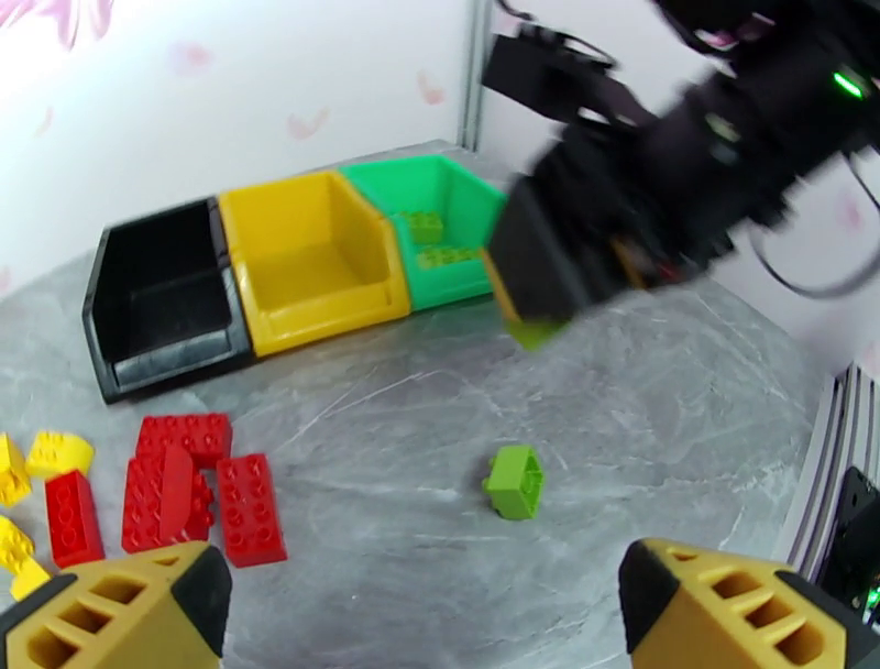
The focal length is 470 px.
The arm's lateral step to align the jaws with the yellow bin near (314, 260) is 11cm left.
The black bin near (165, 293) is positioned to the gripper's left.
Ignoring sideways offset, the yellow bin near (314, 260) is ahead of the fingertips along the gripper's pointing direction by 37cm.
The axial distance from the jaws to the black bin near (165, 293) is 32cm.
